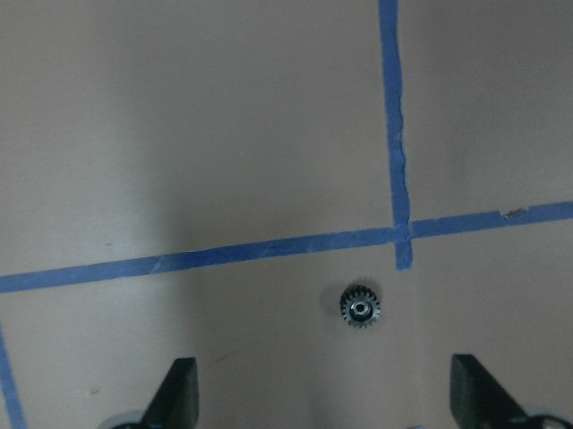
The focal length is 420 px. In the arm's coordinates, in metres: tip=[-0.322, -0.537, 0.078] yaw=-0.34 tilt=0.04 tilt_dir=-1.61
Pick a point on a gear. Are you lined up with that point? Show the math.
Gear: pixel (359, 301)
Going straight down, the gripper lands at: (309, 295)
Gap right in the image ≈ 0.027 m
Gap up in the image ≈ -0.001 m
Image right, in the arm's axes = (cos(yaw), sin(yaw)) = (cos(-0.34), sin(-0.34)) = (0.943, -0.333)
Image up, in the arm's axes = (-sin(yaw), cos(yaw)) = (0.333, 0.943)
Move = gap right × image right + gap up × image up = 0.027 × (0.943, -0.333) + (-0.001) × (0.333, 0.943) = (0.025, -0.010) m
New position = tip + move = (-0.322, -0.537) + (0.025, -0.010) = (-0.297, -0.547) m
Length of the move = √(0.025² + (-0.010)²) = 0.027 m
Lined up (within 0.02 m)? 0.027 ≥ 0.02, so no
